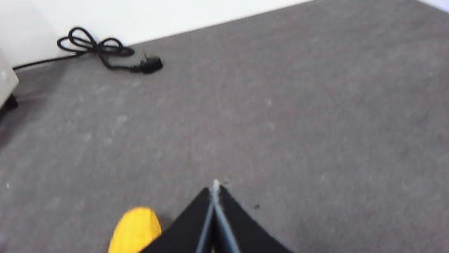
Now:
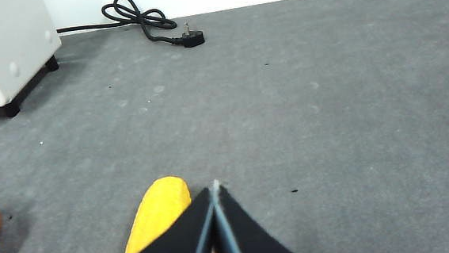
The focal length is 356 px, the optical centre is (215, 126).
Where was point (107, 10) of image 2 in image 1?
[62, 43]
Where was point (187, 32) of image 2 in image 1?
[144, 59]
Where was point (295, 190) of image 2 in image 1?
[258, 206]
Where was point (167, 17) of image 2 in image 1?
[124, 45]
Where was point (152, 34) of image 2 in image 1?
[110, 63]
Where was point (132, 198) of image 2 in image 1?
[104, 232]
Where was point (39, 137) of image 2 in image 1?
[5, 180]
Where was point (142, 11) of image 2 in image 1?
[98, 41]
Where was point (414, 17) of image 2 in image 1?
[353, 29]
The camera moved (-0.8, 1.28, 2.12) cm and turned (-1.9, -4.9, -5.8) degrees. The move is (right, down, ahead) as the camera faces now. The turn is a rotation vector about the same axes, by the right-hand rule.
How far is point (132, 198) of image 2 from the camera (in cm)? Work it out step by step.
Match in image 1: (104, 232)
Lens distortion: small
Without the rotation = (104, 232) rotated by (1.9, 4.9, 5.8) degrees = (128, 207)
Shift in y = 207 - 198 = 9 px, too small to triangulate
Depth by eye ≈ 31.3 cm
